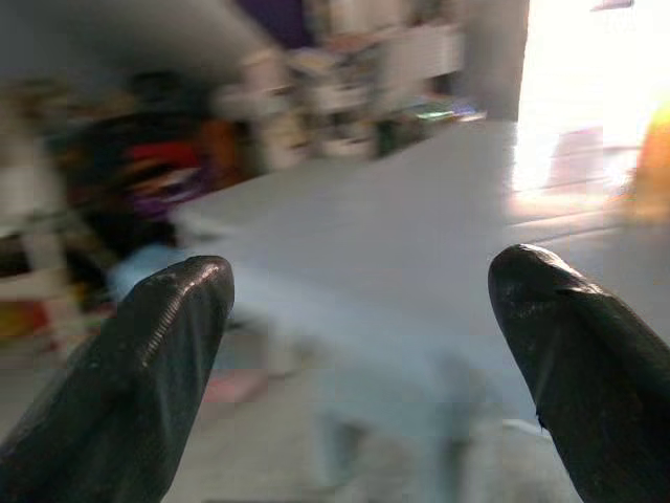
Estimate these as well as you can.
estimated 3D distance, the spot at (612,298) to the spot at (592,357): 0.5 inches
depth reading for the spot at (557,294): 3.0 inches
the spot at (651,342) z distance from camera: 2.5 inches
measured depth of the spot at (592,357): 2.6 inches
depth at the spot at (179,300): 3.0 inches
